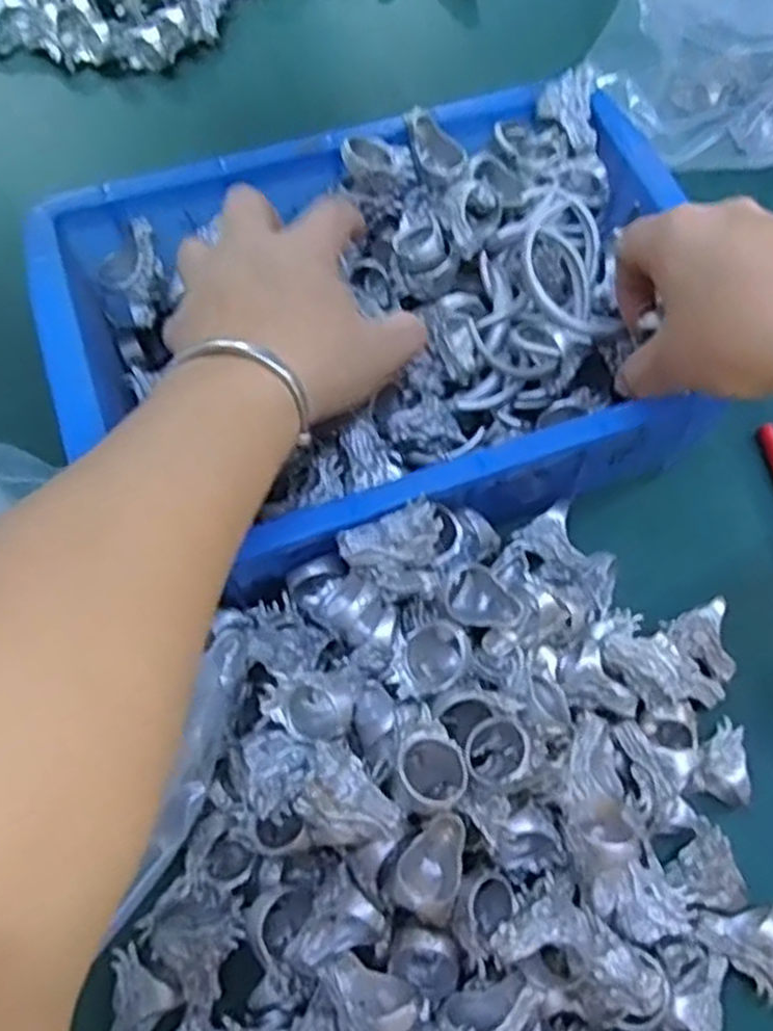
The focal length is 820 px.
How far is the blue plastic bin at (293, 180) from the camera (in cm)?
40.0
